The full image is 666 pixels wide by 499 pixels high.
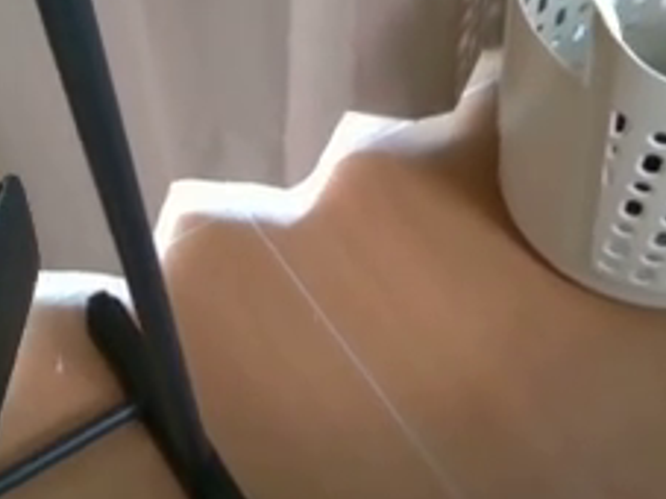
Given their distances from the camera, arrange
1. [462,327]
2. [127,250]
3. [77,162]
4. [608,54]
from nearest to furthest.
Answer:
[127,250], [608,54], [77,162], [462,327]

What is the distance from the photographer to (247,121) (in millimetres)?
909

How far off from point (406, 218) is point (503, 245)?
4.07 inches

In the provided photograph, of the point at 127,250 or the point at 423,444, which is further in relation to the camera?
the point at 423,444

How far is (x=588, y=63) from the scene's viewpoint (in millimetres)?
704

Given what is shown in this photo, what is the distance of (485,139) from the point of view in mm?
1072

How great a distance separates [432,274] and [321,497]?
258mm

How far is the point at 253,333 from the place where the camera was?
935 millimetres

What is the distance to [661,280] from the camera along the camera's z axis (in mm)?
885

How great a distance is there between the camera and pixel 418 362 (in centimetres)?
91.8

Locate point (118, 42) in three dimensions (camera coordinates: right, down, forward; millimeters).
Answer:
(-179, -173, 800)

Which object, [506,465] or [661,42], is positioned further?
[661,42]

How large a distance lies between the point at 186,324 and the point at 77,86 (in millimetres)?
533

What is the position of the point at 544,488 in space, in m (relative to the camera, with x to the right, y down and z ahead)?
(0.184, 0.209, 0.847)

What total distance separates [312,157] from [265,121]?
0.332 feet

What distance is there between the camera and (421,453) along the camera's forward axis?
0.864 m

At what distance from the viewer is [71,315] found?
0.937 metres

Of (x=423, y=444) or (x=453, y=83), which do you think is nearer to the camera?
(x=423, y=444)

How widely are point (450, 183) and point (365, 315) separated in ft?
0.628

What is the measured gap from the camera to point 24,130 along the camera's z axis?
2.451ft

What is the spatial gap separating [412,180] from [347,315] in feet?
0.607

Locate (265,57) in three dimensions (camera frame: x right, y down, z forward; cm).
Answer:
(-6.0, -16.8, 84.1)

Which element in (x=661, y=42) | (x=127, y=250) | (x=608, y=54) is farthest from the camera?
(x=661, y=42)
